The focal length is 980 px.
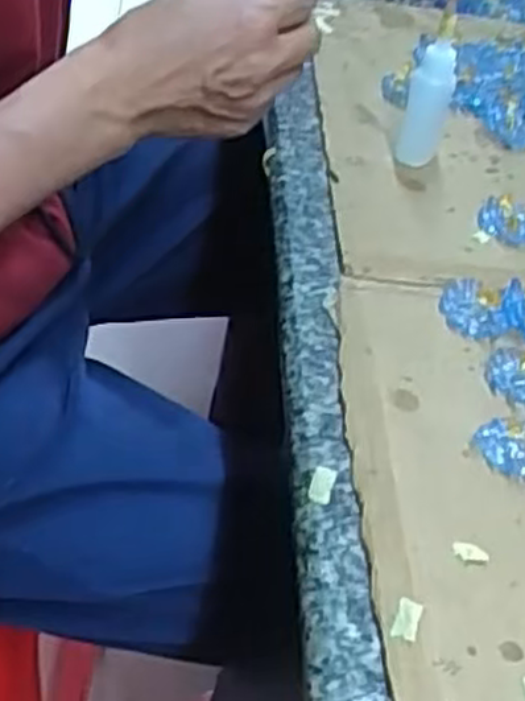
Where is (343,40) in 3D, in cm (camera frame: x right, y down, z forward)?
(5.5, -21.0, 66.9)

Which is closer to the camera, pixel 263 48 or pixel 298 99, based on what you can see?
pixel 263 48

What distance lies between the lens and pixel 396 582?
325 mm

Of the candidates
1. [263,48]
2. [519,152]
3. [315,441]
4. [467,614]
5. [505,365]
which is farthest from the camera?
[519,152]

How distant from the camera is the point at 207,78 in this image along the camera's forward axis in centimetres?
45.4

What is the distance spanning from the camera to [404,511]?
13.75 inches

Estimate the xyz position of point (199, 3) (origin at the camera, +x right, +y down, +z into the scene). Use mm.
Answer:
(-29, -162, 462)

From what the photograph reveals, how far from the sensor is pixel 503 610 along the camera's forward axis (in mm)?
323

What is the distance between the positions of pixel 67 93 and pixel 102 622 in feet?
0.908

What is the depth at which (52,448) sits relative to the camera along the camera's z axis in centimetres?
51.4

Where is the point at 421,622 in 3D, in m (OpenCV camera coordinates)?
(0.051, 0.087, 0.315)

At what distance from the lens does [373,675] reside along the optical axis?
0.304m

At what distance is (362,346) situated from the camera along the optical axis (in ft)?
1.368

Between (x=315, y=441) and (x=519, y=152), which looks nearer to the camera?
(x=315, y=441)

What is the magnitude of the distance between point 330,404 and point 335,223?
0.446 ft

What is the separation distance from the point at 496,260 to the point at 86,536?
25.0 centimetres

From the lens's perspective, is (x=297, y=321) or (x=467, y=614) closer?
(x=467, y=614)

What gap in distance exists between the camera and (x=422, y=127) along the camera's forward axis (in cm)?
54.1

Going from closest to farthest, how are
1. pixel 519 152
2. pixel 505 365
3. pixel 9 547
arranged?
1. pixel 505 365
2. pixel 9 547
3. pixel 519 152

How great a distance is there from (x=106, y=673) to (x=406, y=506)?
0.796m

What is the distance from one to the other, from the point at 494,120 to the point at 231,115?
0.190 metres

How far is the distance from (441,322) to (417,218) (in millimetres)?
83

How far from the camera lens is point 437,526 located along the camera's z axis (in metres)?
0.345
